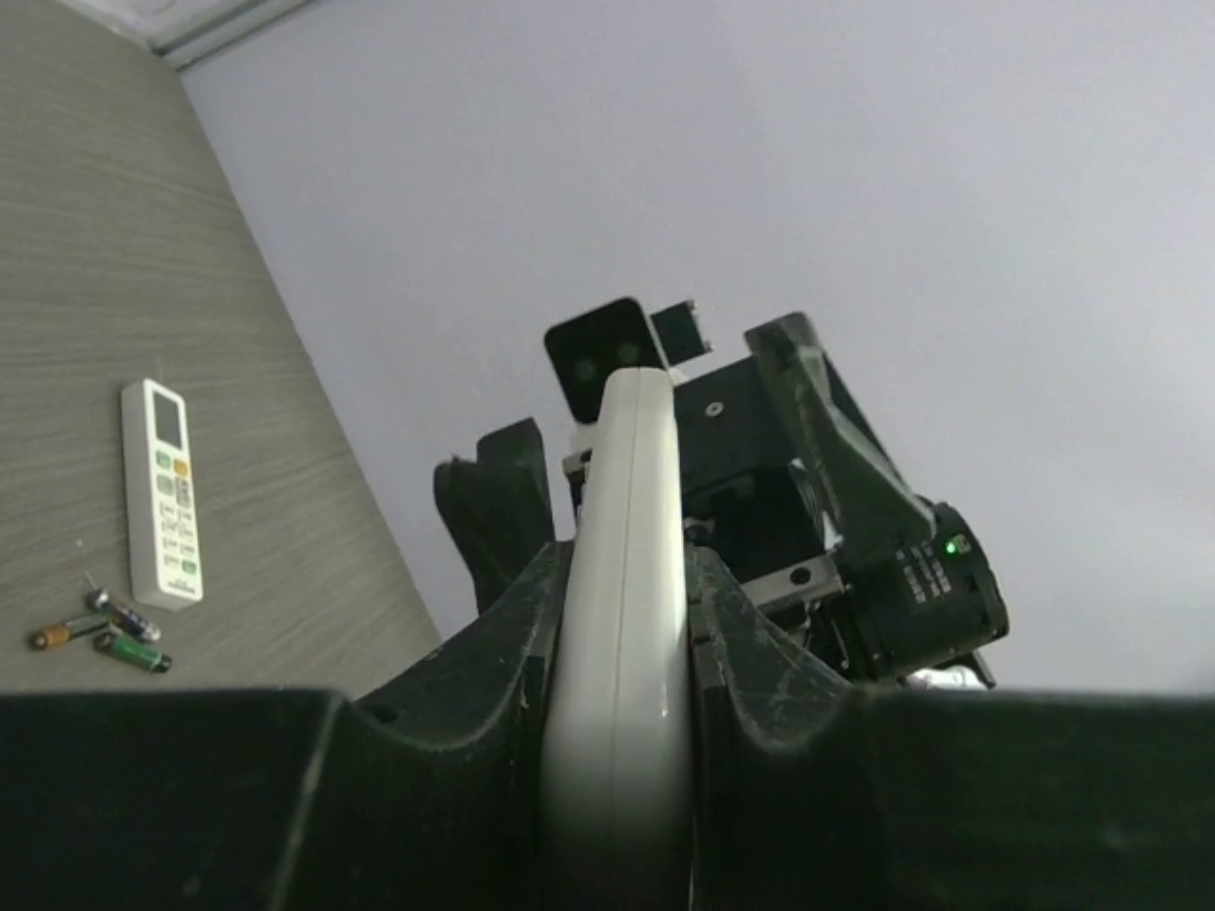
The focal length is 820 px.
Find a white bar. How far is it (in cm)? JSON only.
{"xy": [616, 744], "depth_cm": 8.6}
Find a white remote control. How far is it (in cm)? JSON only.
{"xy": [169, 570], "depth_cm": 47.6}
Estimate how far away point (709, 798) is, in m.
0.084
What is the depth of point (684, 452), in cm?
27.0
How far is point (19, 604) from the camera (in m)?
0.396
